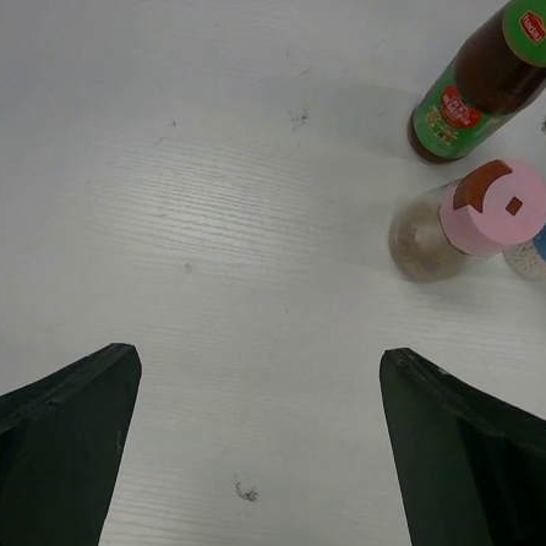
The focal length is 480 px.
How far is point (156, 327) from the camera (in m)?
0.329
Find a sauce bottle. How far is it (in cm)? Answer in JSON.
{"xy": [507, 61], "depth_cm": 24.2}
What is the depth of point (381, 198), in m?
0.351
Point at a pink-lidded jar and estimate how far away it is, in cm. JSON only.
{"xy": [469, 219], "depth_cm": 24.6}
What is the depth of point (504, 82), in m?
0.253
